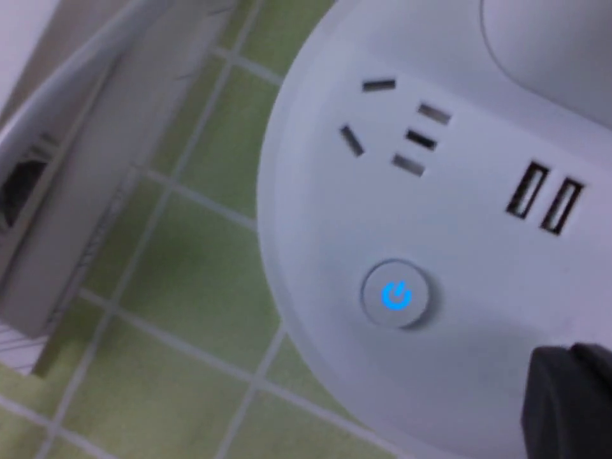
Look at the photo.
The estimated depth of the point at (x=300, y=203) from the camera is 13.5 centimetres.
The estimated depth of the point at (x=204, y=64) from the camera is 16.7 centimetres.
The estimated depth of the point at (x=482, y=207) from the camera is 12.9 centimetres.
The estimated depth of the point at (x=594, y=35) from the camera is 9.0 centimetres.
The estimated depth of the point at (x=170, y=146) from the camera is 16.9 centimetres.
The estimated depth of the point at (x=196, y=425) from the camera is 17.0 centimetres.
